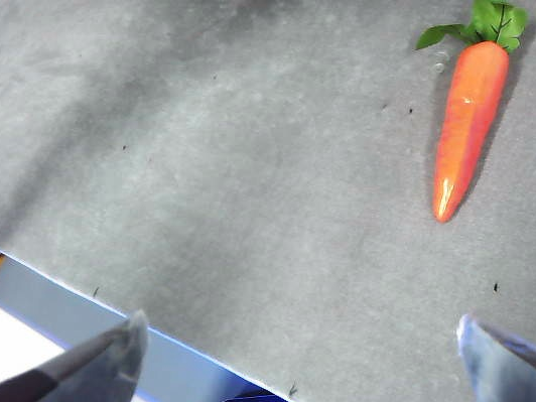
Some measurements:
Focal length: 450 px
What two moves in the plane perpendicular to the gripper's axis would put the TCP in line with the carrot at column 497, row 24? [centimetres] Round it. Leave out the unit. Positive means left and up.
[-15, 10]
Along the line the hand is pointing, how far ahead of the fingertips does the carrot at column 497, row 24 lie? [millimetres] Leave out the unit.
271
